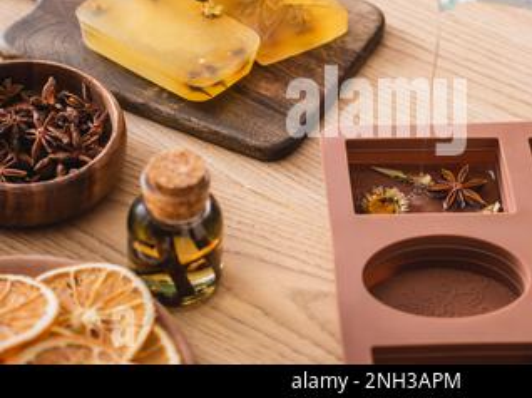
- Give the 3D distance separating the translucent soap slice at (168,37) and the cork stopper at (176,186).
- 7 inches.
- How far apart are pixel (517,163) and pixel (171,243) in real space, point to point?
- 7 inches.
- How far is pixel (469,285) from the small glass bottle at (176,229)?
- 5 inches.
